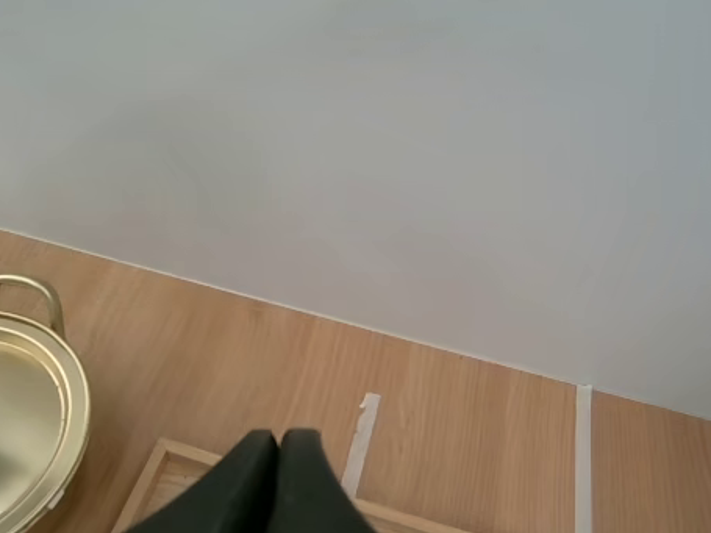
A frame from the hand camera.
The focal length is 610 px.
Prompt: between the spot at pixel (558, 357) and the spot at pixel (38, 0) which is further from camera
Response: the spot at pixel (558, 357)

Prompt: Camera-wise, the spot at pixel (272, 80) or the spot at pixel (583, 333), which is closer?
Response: the spot at pixel (272, 80)

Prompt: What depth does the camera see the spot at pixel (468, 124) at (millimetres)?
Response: 344 millimetres

